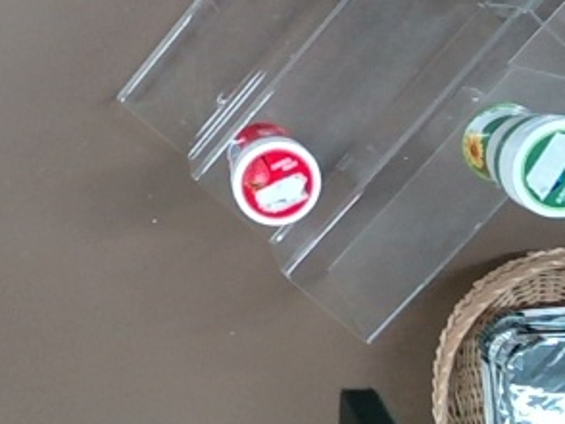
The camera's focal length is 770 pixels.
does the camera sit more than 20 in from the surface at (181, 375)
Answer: Yes.
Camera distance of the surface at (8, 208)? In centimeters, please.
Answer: 59.8 cm.
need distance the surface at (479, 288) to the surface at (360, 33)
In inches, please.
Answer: 8.6 in.
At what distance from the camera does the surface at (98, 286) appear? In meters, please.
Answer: 0.624 m.
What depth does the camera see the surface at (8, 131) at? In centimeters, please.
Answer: 58.1 cm.
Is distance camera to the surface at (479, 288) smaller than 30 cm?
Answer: No.
